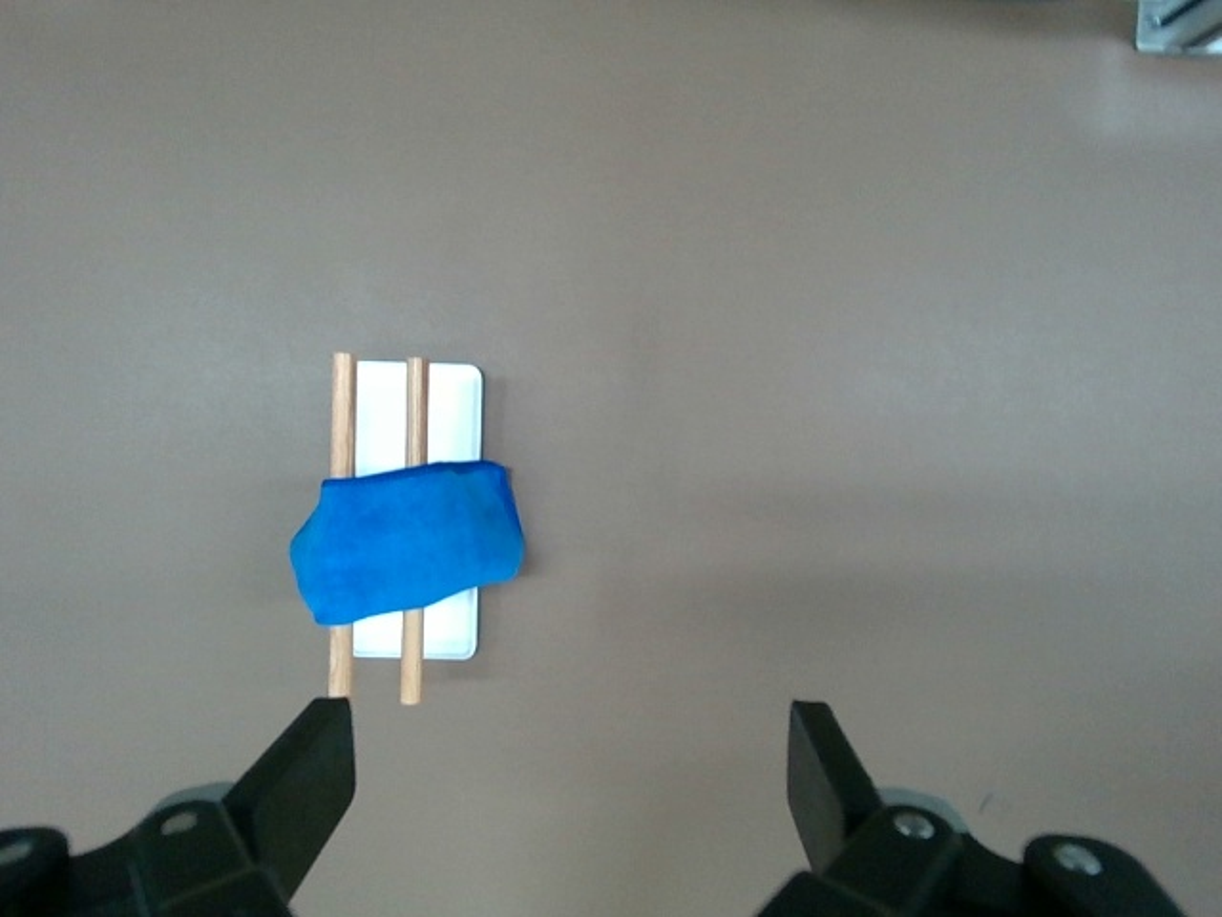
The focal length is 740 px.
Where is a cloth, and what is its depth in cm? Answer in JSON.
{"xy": [405, 539], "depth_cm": 49.1}
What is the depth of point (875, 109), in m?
0.609
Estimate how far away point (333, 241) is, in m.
0.595
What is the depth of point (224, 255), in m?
0.591
